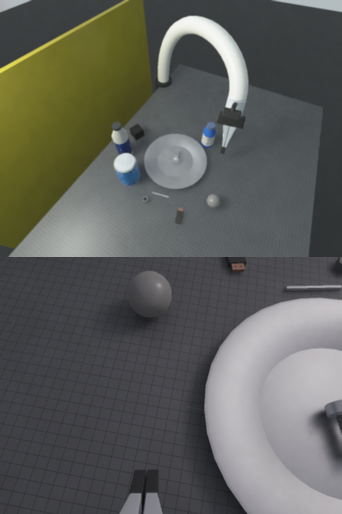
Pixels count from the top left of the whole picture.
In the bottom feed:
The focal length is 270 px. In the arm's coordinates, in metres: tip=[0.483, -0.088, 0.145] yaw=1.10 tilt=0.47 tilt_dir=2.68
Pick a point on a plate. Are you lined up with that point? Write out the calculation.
Plate: pixel (280, 409)
Where the gripper would land: (150, 483)
Error right in the picture ≈ 0.115 m
Error up in the picture ≈ 0.059 m
Picture right, in the arm's axes = (cos(yaw), sin(yaw)) = (cos(1.10), sin(1.10)) = (0.454, 0.891)
Picture up, in the arm's axes = (-sin(yaw), cos(yaw)) = (-0.891, 0.454)
Move = error right * picture right + error up * picture up = 0.115 * (0.454, 0.891) + 0.059 * (-0.891, 0.454) = (0.000, 0.129) m
New position = tip + move = (0.483, -0.088) + (0.000, 0.129) = (0.483, 0.041) m
Length of the move = sqrt(0.000^2 + 0.129^2) = 0.129 m
Lined up (within 0.02 m)? 0.129 >= 0.02, so no
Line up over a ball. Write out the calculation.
Ball: pixel (149, 294)
Where the gripper would land: (150, 483)
Error right in the picture ≈ 0.000 m
Error up in the picture ≈ 0.159 m
Picture right, in the arm's axes = (cos(yaw), sin(yaw)) = (cos(1.10), sin(1.10)) = (0.454, 0.891)
Picture up, in the arm's axes = (-sin(yaw), cos(yaw)) = (-0.891, 0.454)
Move = error right * picture right + error up * picture up = 0.000 * (0.454, 0.891) + 0.159 * (-0.891, 0.454) = (-0.142, 0.072) m
New position = tip + move = (0.483, -0.088) + (-0.142, 0.072) = (0.341, -0.016) m
Length of the move = sqrt((-0.142)^2 + 0.072^2) = 0.159 m
Lined up before moving (within 0.02 m)? 0.159 >= 0.02, so no
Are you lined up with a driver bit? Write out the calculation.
Driver bit: pixel (313, 288)
Where the gripper would land: (150, 483)
Error right in the picture ≈ 0.174 m
Error up in the picture ≈ 0.195 m
Picture right, in the arm's axes = (cos(yaw), sin(yaw)) = (cos(1.10), sin(1.10)) = (0.454, 0.891)
Picture up, in the arm's axes = (-sin(yaw), cos(yaw)) = (-0.891, 0.454)
Move = error right * picture right + error up * picture up = 0.174 * (0.454, 0.891) + 0.195 * (-0.891, 0.454) = (-0.095, 0.244) m
New position = tip + move = (0.483, -0.088) + (-0.095, 0.244) = (0.388, 0.156) m
Length of the move = sqrt((-0.095)^2 + 0.244^2) = 0.262 m
Lined up (within 0.02 m)? 0.262 >= 0.02, so no
